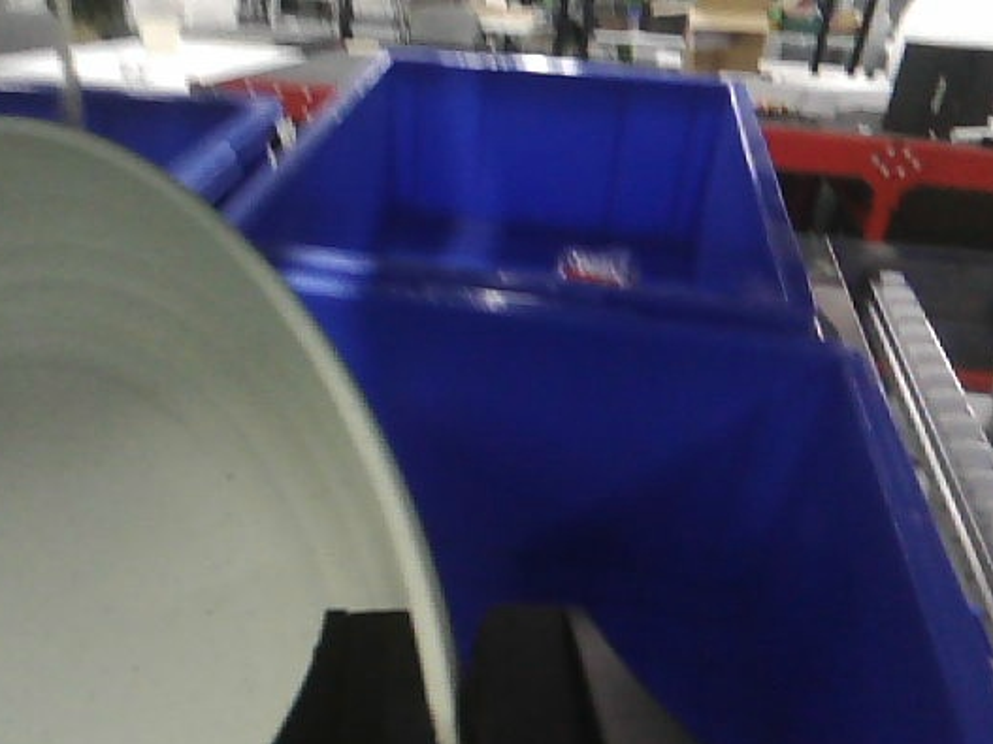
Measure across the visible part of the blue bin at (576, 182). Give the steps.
Actual span ~ 34.7 cm
Edges: (299, 147), (783, 208)
Apparent span = sqrt((783 - 299)**2 + (208 - 147)**2) = 488 px
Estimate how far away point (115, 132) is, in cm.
80.9
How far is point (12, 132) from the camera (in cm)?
15.8
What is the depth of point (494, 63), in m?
0.956
